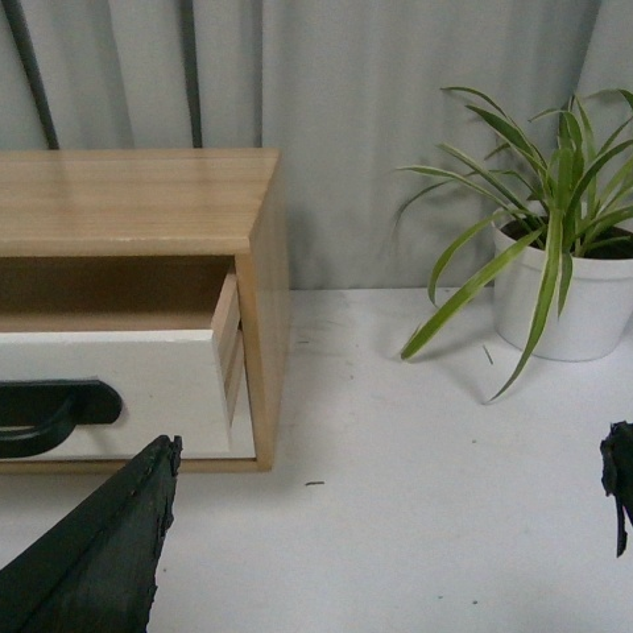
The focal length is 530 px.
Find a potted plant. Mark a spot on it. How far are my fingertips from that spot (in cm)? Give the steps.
Where the fingertips would meet: at (368, 440), depth ≈ 10.0 cm
Potted plant: at (571, 224), depth ≈ 52.9 cm
Forward = object depth - fingertip depth = 52.9 - 10.0 = 42.9 cm
Right of the fingertips ≈ 23.9 cm
Down from the fingertips ≈ -12.2 cm
Straight-line distance = √(forward² + right² + down²) = √(42.9² + 23.9² + (-12.2)²) = 50.6 cm
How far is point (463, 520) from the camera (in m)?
0.396
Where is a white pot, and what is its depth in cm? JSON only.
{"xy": [607, 286], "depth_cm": 51.0}
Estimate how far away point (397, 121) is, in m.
0.594
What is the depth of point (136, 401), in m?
0.273
